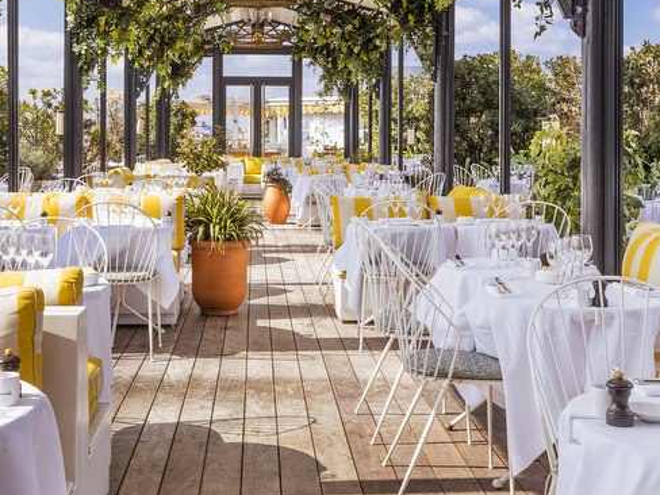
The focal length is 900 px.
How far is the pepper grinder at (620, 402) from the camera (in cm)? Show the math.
Endpoints: (620, 371), (620, 427)
Real span ≈ 13.7 cm
Span in pixels = 427 − 371 = 56 px
Depth = focal length × real span / span in pixels = 900 × 13.7 / 56 = 220.2 cm
